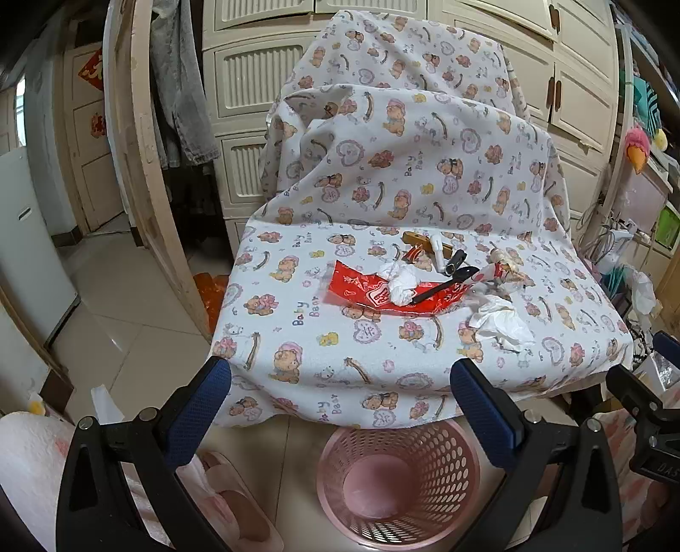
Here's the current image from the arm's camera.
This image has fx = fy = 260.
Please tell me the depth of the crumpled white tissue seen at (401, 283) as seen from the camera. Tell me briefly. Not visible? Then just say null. About 243 millimeters.
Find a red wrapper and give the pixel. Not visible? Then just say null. (365, 291)
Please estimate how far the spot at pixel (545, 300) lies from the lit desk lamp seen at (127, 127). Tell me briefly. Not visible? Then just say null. null
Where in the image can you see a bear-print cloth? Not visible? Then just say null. (297, 340)
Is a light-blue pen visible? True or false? False
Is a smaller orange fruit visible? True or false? False
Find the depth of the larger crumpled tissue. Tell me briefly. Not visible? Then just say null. The camera is 217 millimeters from the larger crumpled tissue.
